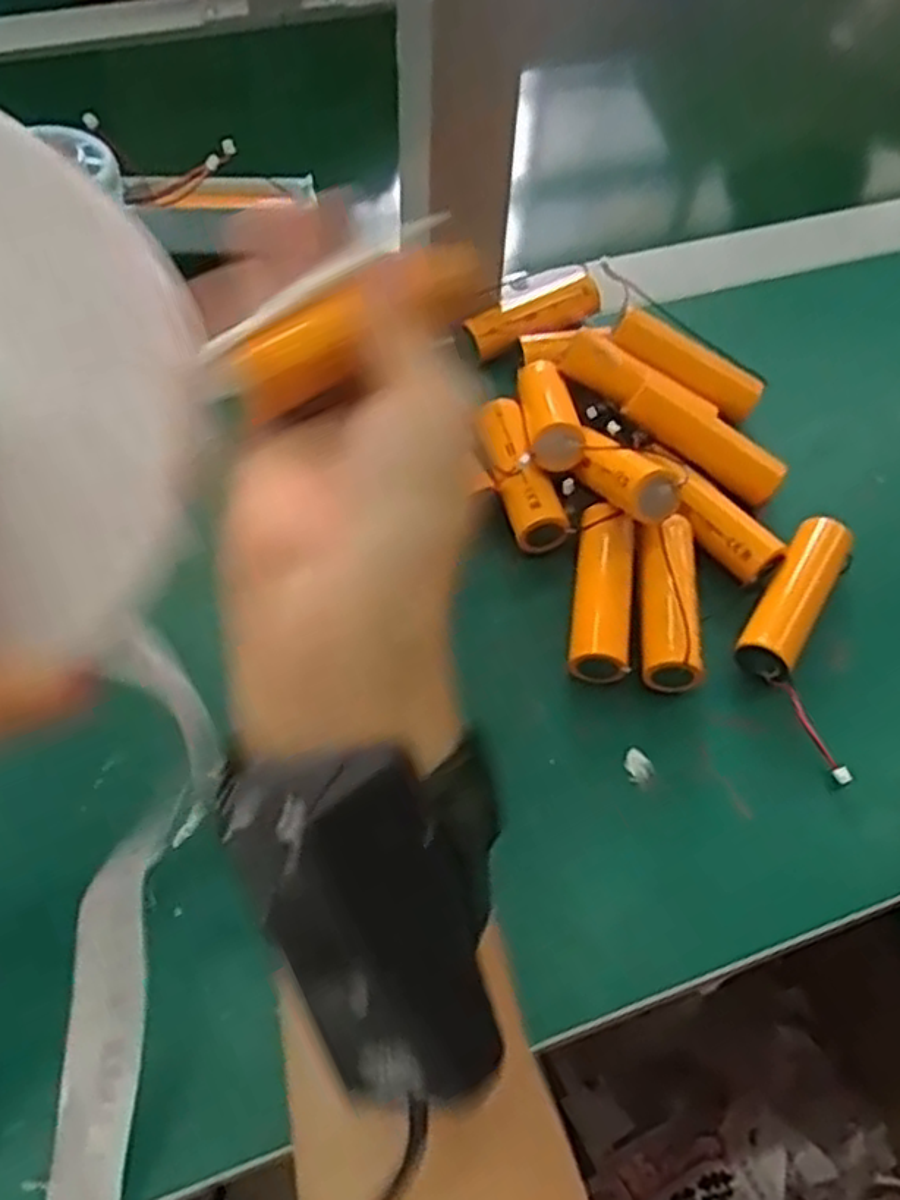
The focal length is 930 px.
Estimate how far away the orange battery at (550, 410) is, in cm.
39.8
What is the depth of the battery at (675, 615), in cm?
35.8
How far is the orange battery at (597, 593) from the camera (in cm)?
36.1
